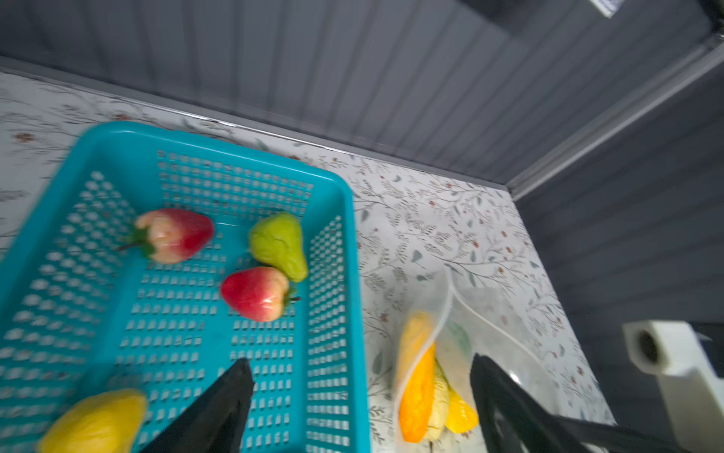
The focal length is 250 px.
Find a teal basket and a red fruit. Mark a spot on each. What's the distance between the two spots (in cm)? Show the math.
Teal basket: at (109, 321), depth ≈ 24.9 cm
Red fruit: at (255, 288), depth ≈ 28.3 cm
Offset in the image plane ≈ 13.1 cm
Depth offset = 28.3 - 24.9 = 3.4 cm
Total distance = √(offset in the image plane² + depth offset²) = √(13.1² + 3.4²) = 13.5 cm
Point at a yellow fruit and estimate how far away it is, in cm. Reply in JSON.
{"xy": [99, 427], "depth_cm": 18.5}
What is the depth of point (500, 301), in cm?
50.6
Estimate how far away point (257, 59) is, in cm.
39.2
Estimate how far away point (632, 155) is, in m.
0.549
